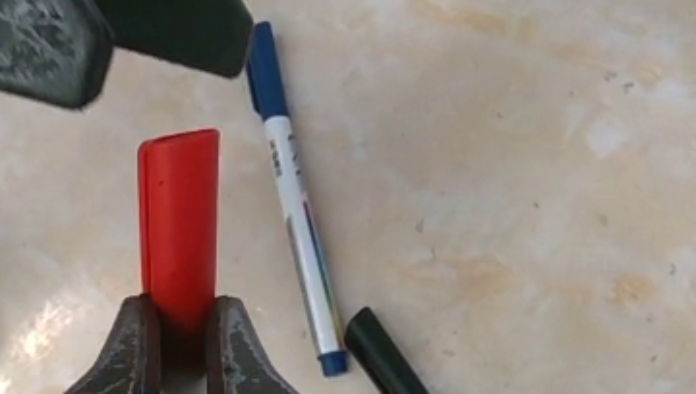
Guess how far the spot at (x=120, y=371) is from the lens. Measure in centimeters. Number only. 10.0
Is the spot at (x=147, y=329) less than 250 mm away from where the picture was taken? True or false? true
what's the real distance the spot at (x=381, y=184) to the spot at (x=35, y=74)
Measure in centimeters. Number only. 21.5
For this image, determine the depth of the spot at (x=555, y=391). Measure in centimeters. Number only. 29.1
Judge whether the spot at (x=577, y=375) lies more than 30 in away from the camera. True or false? false
